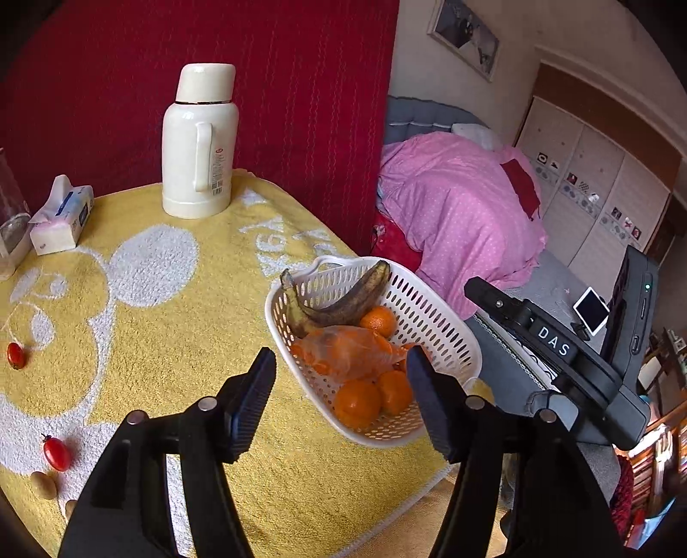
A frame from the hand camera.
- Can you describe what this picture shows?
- A black two-fingered gripper reaches over a table covered with a yellow and white towel, where a white basket of fruit, a cream thermos, a tissue packet and small red fruits sit, with a bed under a pink cover in the background.
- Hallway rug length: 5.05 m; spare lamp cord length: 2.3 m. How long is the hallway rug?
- The hallway rug is 5.05 m long.
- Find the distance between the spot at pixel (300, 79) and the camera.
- 77.7 centimetres
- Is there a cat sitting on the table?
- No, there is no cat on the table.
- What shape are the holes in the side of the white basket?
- Small elongated ovals
